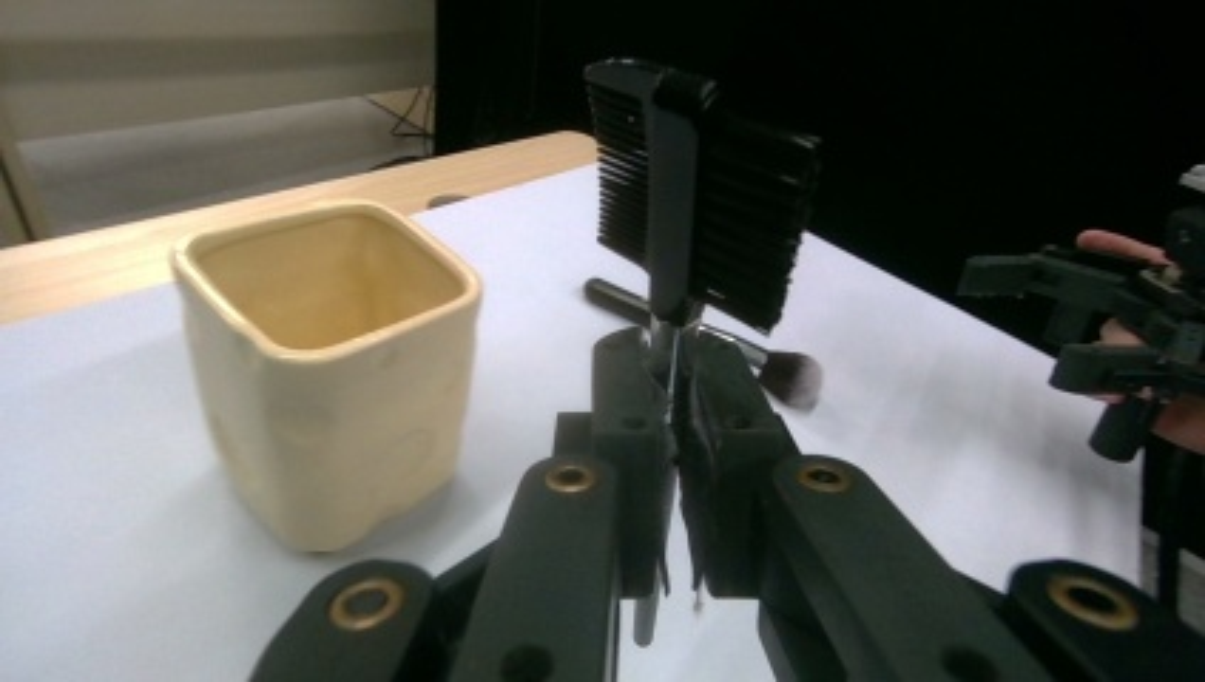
### Tell me how wide the cup is. Answer in meters. Round it.
0.10 m

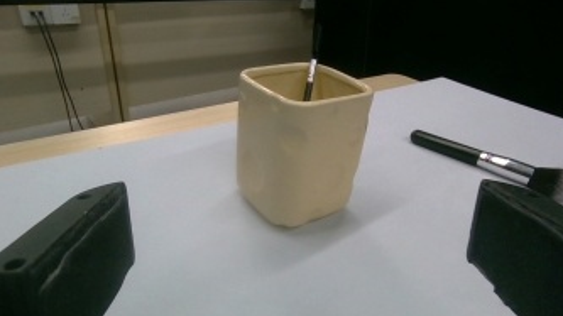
### Tell me how wide the cream cup is. Answer in meters. Round it.
0.10 m

